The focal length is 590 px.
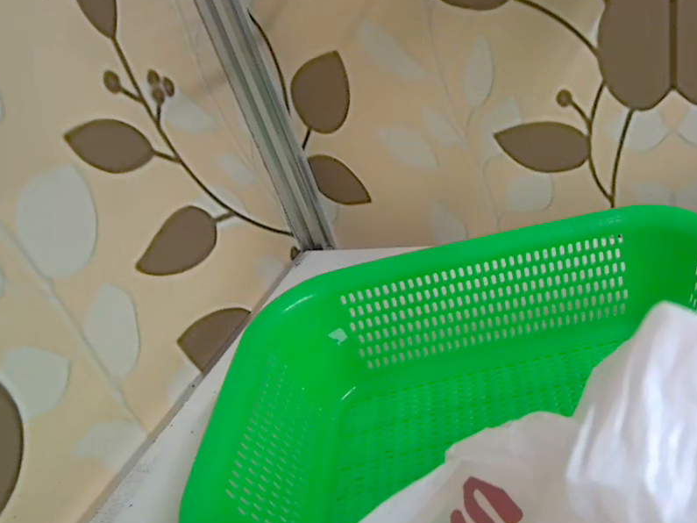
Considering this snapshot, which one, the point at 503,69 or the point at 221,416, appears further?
the point at 503,69

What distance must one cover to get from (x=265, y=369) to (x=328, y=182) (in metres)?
0.393

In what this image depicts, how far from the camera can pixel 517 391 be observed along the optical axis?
463mm

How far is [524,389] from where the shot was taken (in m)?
0.463

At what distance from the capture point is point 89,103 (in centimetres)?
60.8

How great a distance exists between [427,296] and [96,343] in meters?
0.286

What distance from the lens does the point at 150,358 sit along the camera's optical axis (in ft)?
2.060

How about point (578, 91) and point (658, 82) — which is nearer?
point (658, 82)

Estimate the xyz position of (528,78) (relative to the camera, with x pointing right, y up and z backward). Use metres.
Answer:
(0.193, 0.185, -0.630)

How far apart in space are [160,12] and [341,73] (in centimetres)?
17.5

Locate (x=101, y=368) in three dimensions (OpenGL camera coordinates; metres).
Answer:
(-0.201, -0.090, -0.585)

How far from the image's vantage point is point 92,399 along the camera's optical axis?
576 millimetres

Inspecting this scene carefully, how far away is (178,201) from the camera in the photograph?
0.678m

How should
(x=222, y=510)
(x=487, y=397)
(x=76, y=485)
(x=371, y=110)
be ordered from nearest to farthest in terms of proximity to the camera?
(x=222, y=510) < (x=487, y=397) < (x=76, y=485) < (x=371, y=110)

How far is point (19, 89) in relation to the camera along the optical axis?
22.07 inches

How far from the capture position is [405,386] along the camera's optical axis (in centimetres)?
51.7

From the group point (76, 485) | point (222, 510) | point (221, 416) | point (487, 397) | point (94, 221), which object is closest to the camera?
point (222, 510)

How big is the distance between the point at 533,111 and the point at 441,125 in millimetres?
111

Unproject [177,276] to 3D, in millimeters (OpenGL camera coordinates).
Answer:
(-159, -19, -667)

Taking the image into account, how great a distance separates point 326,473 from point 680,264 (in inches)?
12.64

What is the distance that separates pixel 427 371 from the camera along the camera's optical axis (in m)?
0.515

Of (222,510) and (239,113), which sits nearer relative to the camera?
(222,510)

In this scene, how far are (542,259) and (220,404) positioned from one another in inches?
10.34
